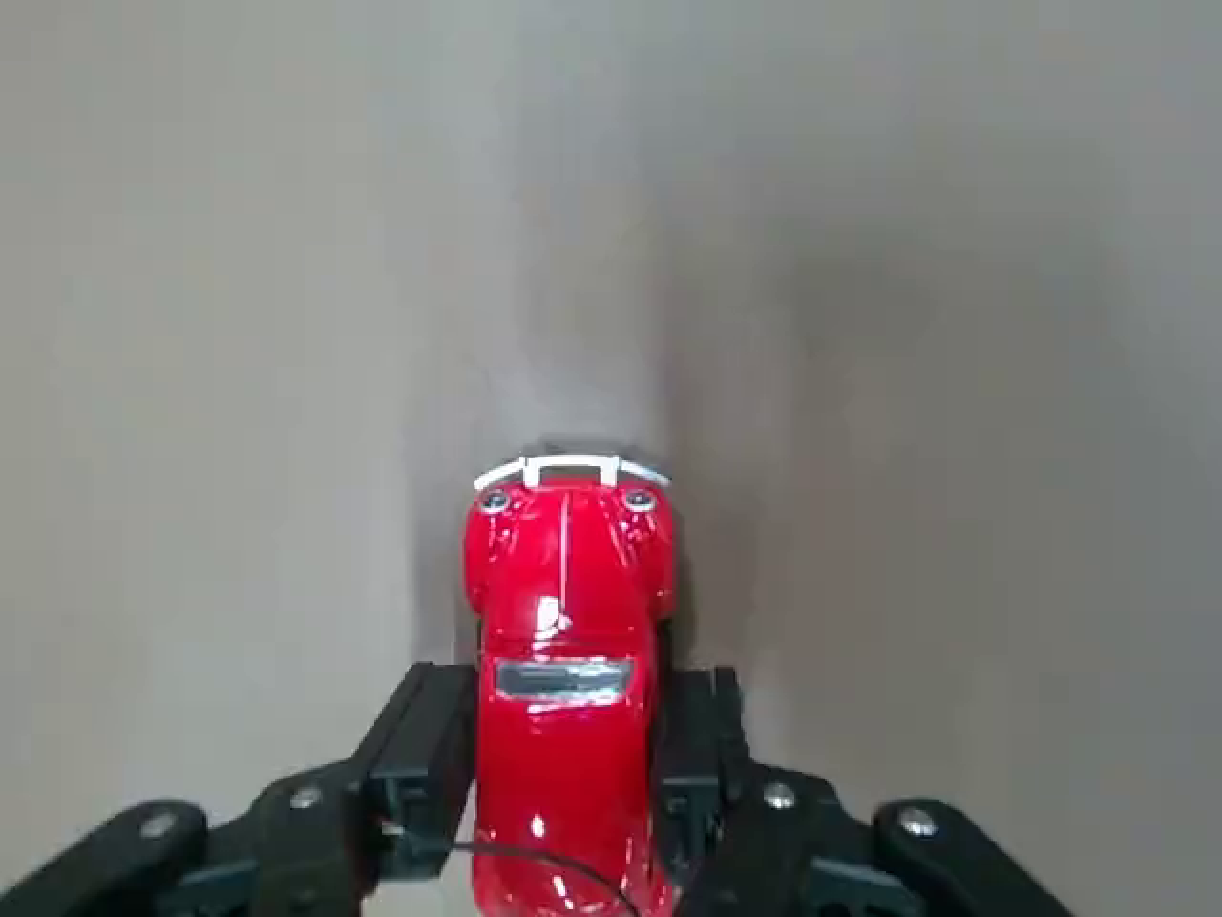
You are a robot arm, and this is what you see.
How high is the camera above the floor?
It's 171mm up.
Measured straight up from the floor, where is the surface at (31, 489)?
It's 0mm up.
